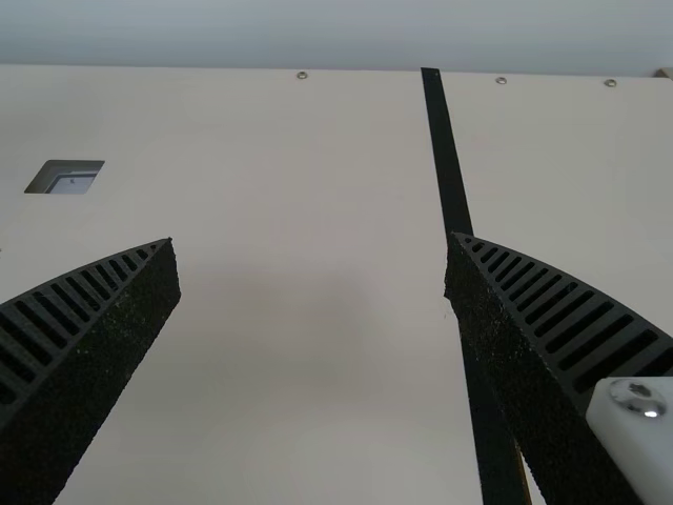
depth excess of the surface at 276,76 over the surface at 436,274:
19 cm.
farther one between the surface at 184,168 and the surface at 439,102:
The surface at 439,102.
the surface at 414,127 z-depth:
46 cm.
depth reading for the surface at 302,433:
26 cm.
